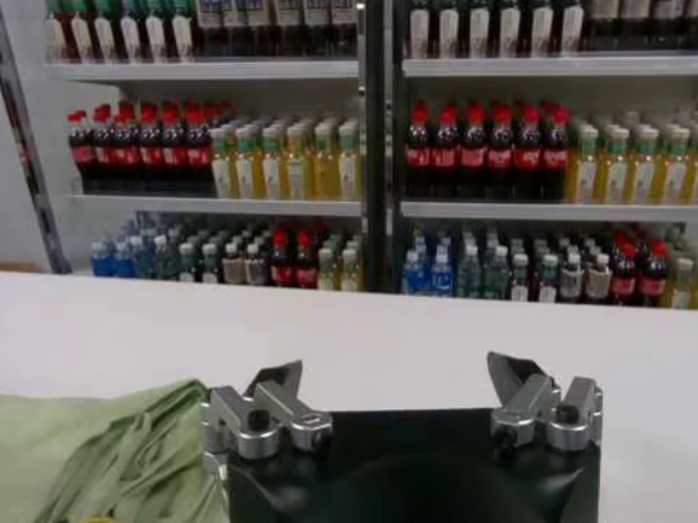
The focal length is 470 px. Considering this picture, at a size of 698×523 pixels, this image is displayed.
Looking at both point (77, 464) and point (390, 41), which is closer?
point (77, 464)

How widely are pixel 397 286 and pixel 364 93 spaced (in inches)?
21.00

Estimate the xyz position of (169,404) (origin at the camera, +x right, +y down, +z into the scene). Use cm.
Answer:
(-14.1, 11.3, 38.3)

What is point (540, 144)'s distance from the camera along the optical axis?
118.5 cm

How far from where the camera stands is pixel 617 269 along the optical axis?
47.48 inches

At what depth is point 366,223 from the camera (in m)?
1.216

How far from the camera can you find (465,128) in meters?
1.228

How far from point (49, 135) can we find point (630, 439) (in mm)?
1657

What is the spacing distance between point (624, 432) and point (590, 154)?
38.48 inches

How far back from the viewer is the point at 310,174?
132.6 centimetres

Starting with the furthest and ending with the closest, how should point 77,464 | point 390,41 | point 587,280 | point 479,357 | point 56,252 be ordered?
point 56,252 → point 587,280 → point 390,41 → point 479,357 → point 77,464

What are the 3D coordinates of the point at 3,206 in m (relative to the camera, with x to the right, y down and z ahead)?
(-1.552, -0.246, 2.247)

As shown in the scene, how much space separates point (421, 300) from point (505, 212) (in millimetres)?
729

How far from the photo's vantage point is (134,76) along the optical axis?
131.0cm

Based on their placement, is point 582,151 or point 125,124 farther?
point 125,124

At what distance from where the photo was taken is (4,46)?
50.89 inches

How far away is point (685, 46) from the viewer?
3.501 feet
